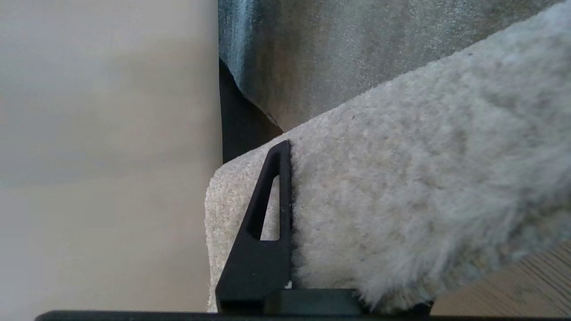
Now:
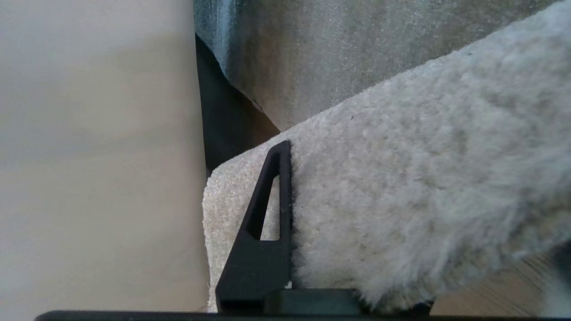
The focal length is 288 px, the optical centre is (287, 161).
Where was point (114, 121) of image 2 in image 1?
[142, 142]
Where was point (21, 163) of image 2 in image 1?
[56, 184]
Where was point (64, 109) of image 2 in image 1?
[97, 133]
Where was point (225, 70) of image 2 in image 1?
[239, 84]
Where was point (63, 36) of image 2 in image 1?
[100, 66]
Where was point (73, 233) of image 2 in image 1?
[99, 248]
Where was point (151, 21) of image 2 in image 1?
[179, 48]
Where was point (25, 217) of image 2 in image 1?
[57, 234]
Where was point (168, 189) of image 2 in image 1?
[189, 203]
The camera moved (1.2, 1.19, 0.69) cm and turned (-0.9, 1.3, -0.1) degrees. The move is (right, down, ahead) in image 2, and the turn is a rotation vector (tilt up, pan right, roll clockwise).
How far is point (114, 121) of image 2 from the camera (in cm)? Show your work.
Same point in image 1: (142, 142)
Lens distortion: small
Corrected for the turn = (142, 142) rotated by (0.9, -1.3, 0.1) degrees = (134, 137)
Shift in x = 134 - 114 = 20 px
Pixels from centre = 134 - 287 = -153 px
Depth = (focal length * move right - pixels from centre * move ahead) / shift = (288 * 1.2 - (-153) * 0.69) / 20 = (345.6 - (-105.57)) / 20 = 451.17 / 20 = 22.6 cm
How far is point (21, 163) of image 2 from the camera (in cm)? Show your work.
Same point in image 1: (56, 184)
Lens distortion: small
Corrected for the turn = (56, 184) rotated by (0.9, -1.3, 0.1) degrees = (45, 179)
Shift in x = 45 - 21 = 24 px
Pixels from centre = 45 - 287 = -242 px
Depth = (focal length * move right - pixels from centre * move ahead) / shift = (288 * 1.2 - (-242) * 0.69) / 24 = (345.6 - (-166.98)) / 24 = 512.58 / 24 = 21.4 cm
